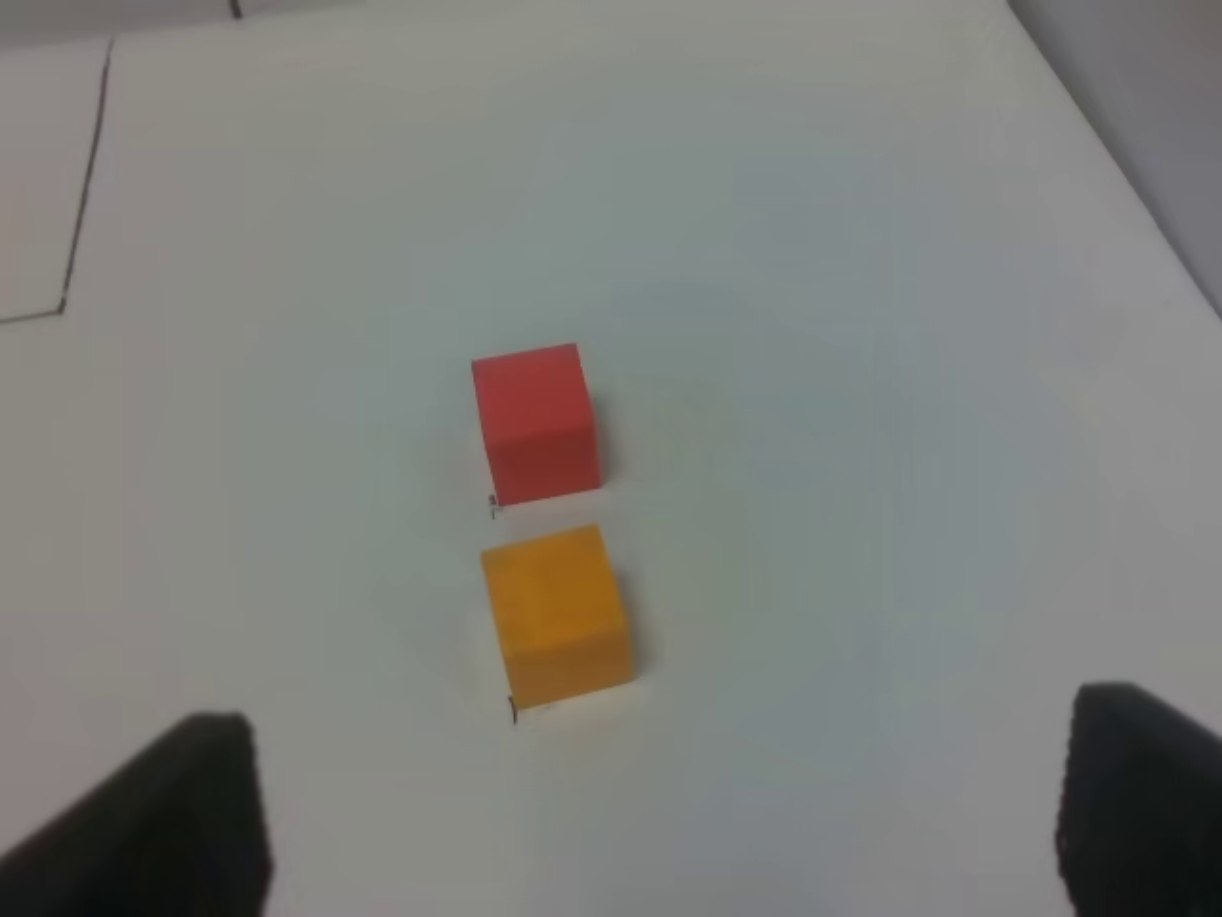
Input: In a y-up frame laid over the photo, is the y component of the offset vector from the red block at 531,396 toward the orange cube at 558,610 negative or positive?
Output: negative
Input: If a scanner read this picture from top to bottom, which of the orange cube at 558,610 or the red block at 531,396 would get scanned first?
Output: the red block
